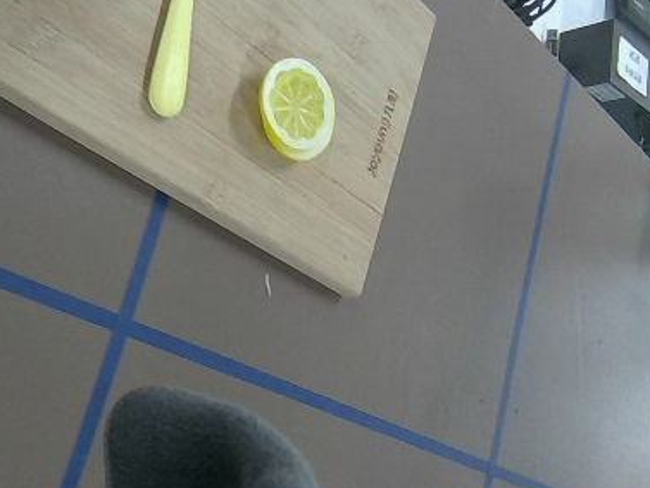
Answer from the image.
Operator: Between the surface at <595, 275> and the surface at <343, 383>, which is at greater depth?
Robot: surface at <595, 275>
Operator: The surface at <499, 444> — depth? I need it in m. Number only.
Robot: 0.706
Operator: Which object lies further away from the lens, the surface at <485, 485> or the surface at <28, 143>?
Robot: surface at <485, 485>
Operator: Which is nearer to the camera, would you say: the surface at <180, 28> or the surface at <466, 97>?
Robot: surface at <180, 28>
